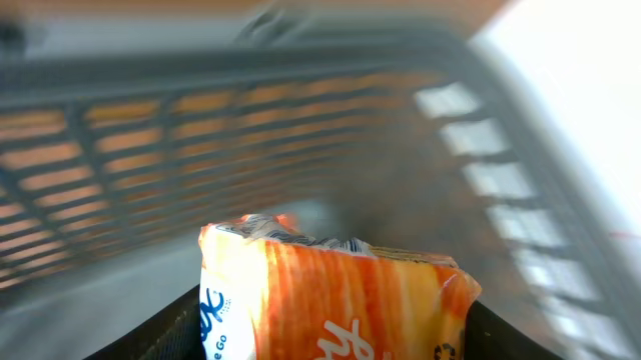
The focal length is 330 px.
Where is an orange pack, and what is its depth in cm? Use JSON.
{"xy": [301, 301], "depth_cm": 6.4}
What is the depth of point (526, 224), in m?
0.224
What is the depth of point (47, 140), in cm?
14.7
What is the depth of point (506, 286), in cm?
24.4
